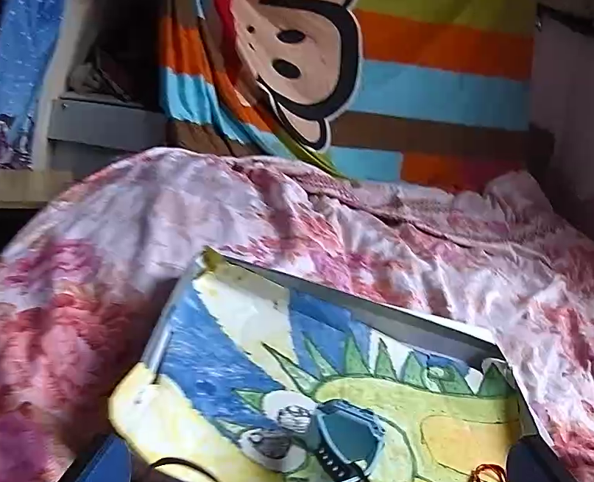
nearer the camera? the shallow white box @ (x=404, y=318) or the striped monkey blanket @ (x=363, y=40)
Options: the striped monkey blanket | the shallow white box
the shallow white box

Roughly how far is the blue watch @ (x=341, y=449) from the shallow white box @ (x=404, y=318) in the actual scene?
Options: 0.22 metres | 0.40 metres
0.22 metres

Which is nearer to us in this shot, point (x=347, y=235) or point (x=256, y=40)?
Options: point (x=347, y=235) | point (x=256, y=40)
point (x=347, y=235)

